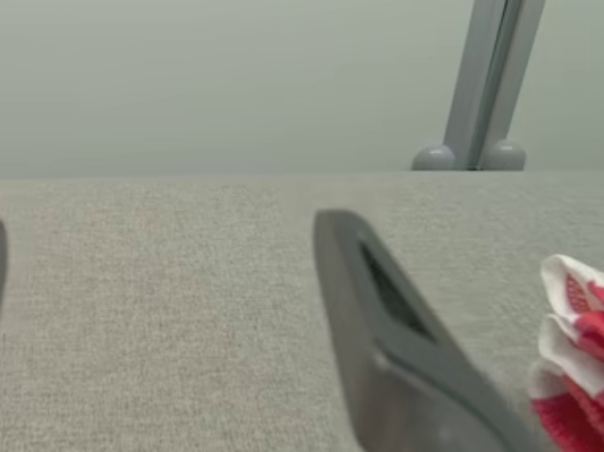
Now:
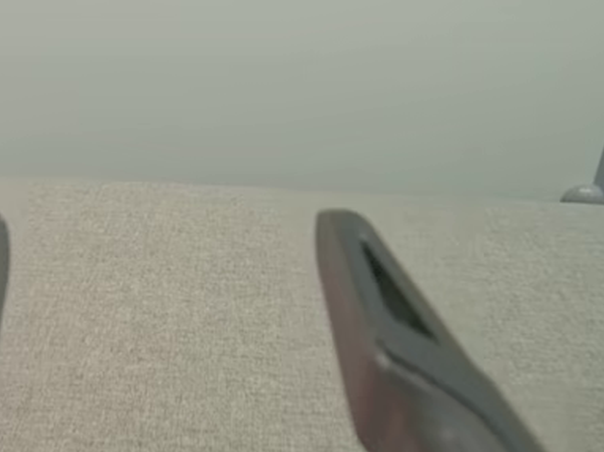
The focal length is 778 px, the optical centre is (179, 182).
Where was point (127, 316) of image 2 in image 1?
out of view
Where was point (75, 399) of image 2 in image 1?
out of view
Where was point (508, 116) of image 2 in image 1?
[355, 80]
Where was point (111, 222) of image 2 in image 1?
out of view
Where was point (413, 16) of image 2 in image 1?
out of view
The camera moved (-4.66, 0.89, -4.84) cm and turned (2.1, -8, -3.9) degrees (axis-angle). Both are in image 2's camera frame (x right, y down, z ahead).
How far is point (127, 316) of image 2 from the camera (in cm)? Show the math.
In image 1: out of view, so can't triangulate
Depth ≈ 34.5 cm
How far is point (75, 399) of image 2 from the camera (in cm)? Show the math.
In image 1: out of view, so can't triangulate
Depth ≈ 29.8 cm
